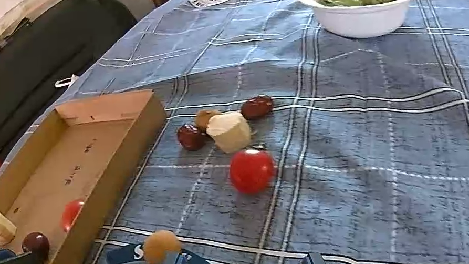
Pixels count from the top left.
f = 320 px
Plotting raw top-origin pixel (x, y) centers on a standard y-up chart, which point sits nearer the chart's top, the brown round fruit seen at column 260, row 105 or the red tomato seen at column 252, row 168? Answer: The red tomato
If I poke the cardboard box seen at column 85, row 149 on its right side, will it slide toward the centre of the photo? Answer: No
